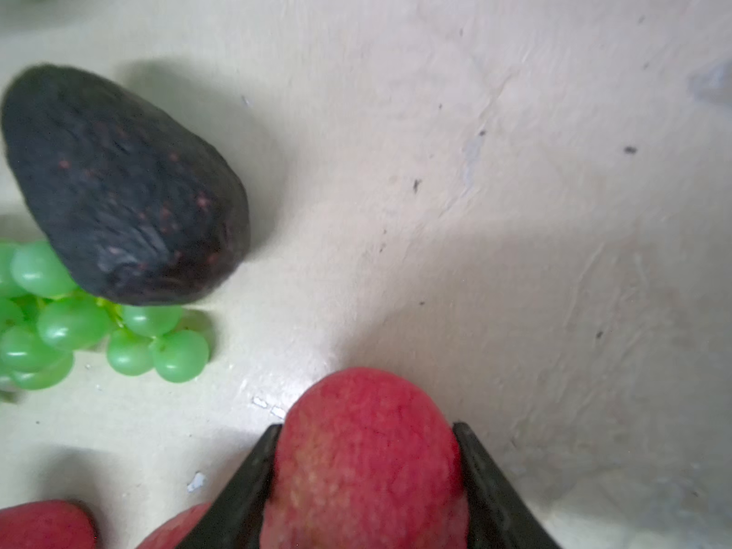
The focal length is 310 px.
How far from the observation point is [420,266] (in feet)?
0.37

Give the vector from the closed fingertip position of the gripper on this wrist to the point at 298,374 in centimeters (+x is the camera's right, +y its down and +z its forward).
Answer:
(-2.6, -1.2, 2.9)

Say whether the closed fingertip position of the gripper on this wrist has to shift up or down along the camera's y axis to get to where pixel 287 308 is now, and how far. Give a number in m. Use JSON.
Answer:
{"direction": "up", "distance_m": 0.037}

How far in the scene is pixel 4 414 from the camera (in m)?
0.16

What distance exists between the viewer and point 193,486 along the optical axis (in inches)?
5.39

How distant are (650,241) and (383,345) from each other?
0.303 ft

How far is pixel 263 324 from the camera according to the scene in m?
0.13

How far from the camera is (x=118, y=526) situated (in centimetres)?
14.7

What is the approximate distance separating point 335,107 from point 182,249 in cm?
7.1

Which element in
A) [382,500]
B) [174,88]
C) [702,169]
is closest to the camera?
[382,500]

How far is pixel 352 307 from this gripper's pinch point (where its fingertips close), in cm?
4.4

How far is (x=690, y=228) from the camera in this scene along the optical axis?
0.310ft

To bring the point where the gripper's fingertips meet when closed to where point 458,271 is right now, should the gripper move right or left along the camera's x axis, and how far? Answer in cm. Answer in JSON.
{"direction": "right", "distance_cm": 3.3}

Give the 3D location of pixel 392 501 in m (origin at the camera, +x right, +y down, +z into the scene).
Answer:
(0.006, 0.047, 0.069)

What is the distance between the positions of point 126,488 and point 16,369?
0.233 feet

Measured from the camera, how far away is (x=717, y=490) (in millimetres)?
96

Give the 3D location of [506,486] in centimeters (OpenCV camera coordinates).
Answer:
(3.2, 4.5, 7.0)

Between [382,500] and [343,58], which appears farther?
[343,58]

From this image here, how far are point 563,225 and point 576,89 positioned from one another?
0.04 meters

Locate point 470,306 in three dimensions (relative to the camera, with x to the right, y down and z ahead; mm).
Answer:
(37, 11, 109)

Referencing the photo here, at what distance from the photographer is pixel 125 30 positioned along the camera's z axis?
131mm

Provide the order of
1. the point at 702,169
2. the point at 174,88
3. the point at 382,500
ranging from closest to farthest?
1. the point at 382,500
2. the point at 702,169
3. the point at 174,88

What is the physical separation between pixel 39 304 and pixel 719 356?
0.24m

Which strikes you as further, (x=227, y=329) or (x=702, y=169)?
(x=227, y=329)

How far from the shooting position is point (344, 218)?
0.381ft

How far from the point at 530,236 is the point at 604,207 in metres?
0.02

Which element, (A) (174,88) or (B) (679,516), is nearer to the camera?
(B) (679,516)
